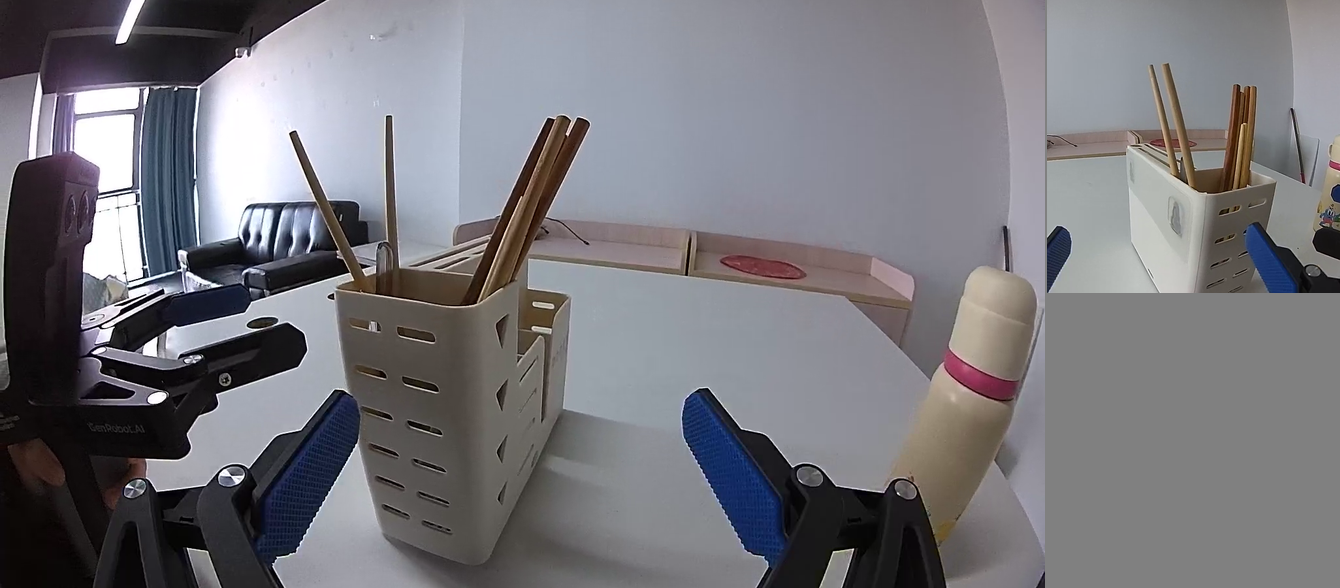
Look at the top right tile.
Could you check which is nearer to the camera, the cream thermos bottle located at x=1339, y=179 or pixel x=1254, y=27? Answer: The cream thermos bottle located at x=1339, y=179.
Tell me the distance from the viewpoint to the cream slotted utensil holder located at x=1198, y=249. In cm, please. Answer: About 14.2 centimeters.
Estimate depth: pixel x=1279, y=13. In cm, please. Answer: About 183.7 centimeters.
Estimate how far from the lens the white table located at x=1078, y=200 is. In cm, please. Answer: About 47.2 centimeters.
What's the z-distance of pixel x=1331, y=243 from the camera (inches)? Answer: About 3.8 inches.
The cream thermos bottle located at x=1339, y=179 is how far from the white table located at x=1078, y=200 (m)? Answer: About 0.583 meters.
